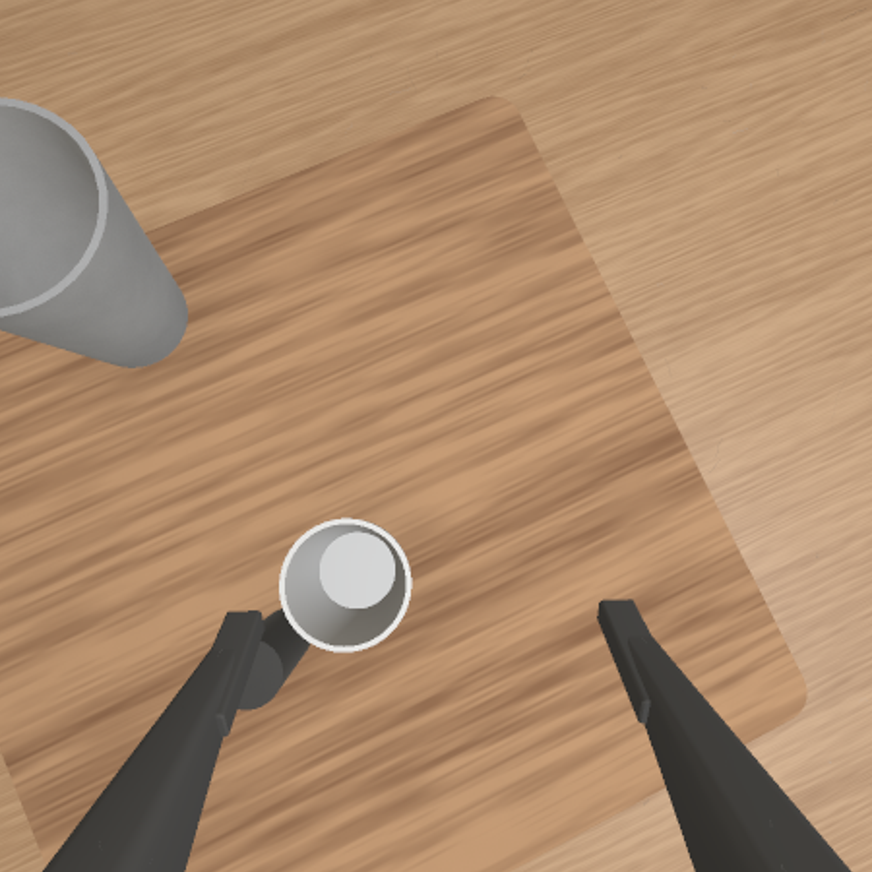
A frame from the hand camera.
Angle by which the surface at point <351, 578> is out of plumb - 90 deg
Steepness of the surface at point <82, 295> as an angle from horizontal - 84 deg
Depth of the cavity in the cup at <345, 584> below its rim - 6.5 cm
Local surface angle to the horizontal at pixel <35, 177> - 84 deg
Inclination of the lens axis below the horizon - 81 deg
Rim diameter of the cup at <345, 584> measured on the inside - 4.9 cm
